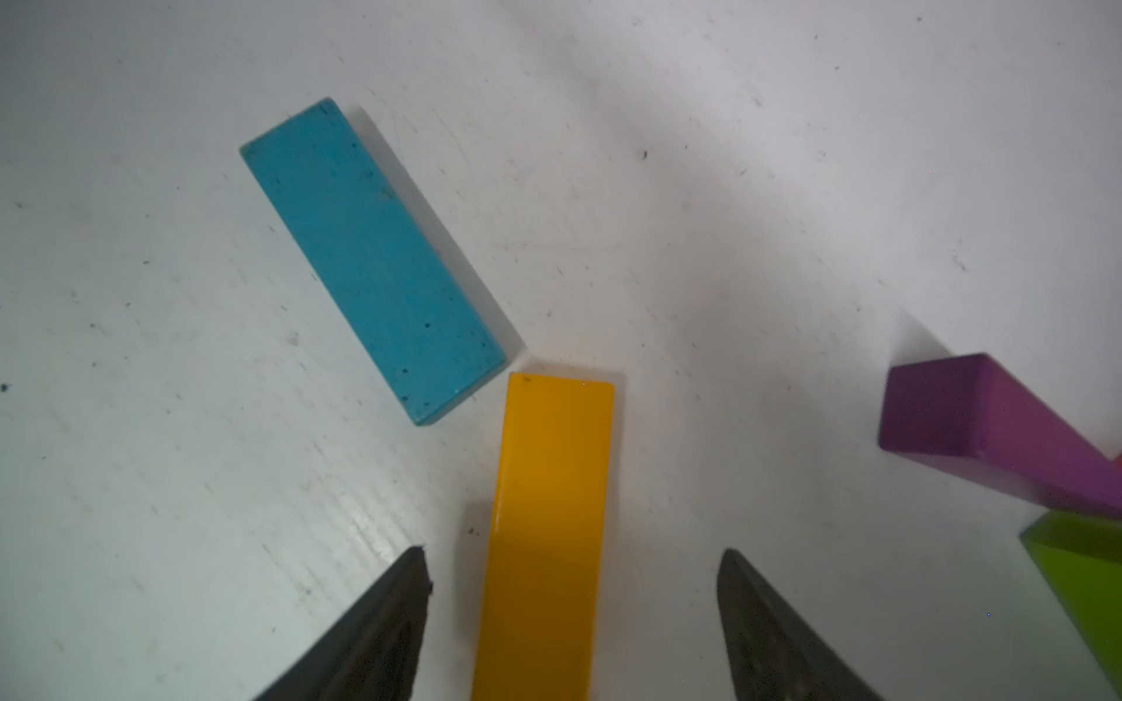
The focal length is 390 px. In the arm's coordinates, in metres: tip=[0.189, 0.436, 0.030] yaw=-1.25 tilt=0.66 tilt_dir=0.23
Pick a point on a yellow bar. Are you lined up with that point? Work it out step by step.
Yellow bar: at (547, 515)
Where the gripper would land if it went straight down: (566, 566)
Offset right in the image ≈ -0.004 m
Offset up in the image ≈ 0.012 m
Image right, in the arm's axes = (cos(yaw), sin(yaw)) = (cos(-1.25), sin(-1.25)) = (0.315, -0.949)
Image up, in the arm's axes = (-sin(yaw), cos(yaw)) = (0.949, 0.315)
Move = offset right * image right + offset up * image up = -0.004 * (0.315, -0.949) + 0.012 * (0.949, 0.315) = (0.010, 0.008) m
Goal = tip + move = (0.189, 0.436) + (0.010, 0.008) = (0.199, 0.444) m
Length of the move = sqrt(0.010^2 + 0.008^2) = 0.013 m
Lined up (within 0.02 m)? 0.013 < 0.02, so yes
